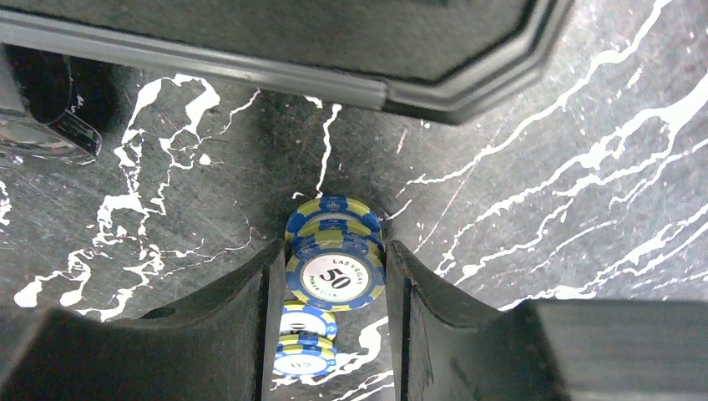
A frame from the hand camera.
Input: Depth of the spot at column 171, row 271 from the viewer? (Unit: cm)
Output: 16.3 cm
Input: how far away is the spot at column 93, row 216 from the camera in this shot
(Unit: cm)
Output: 14.3 cm
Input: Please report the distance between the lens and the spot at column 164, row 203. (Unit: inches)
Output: 5.5 in
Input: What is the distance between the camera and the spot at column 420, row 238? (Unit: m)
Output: 0.155 m
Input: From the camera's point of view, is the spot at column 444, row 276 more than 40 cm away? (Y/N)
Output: N
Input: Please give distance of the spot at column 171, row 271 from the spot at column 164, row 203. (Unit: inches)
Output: 1.6 in
